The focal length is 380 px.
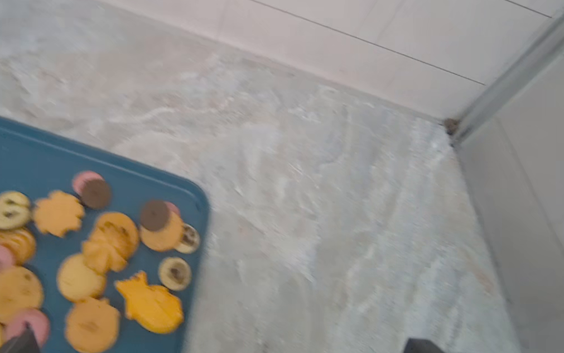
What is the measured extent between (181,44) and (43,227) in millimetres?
344

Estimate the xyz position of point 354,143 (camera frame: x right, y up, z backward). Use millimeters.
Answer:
(101, 48, -588)

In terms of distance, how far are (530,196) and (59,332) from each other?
553 millimetres

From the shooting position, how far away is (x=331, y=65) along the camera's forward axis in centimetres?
65.3

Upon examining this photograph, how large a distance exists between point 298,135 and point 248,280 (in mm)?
223

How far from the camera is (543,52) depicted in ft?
1.824

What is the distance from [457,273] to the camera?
1.711ft

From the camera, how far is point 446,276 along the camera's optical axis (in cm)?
51.1

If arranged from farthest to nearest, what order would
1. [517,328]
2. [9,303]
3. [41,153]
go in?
[517,328] > [41,153] > [9,303]

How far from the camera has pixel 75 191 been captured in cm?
36.3

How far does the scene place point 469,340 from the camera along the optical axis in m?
0.473

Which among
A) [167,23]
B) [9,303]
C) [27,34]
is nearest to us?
[9,303]

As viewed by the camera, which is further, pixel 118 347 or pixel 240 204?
pixel 240 204

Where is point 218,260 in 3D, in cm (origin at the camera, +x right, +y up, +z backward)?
(-7.0, -8.0, -39.6)

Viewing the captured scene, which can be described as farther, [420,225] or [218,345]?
[420,225]

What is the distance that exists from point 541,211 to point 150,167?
471 millimetres

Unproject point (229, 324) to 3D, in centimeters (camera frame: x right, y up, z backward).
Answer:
(-5.4, -13.0, -36.7)

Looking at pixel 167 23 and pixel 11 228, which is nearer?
pixel 11 228

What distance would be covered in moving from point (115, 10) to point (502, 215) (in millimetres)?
626

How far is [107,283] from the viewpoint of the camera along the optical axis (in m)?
0.333

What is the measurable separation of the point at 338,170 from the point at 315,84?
0.167m

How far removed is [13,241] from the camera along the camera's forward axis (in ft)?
0.995

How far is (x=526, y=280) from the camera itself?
0.521 meters
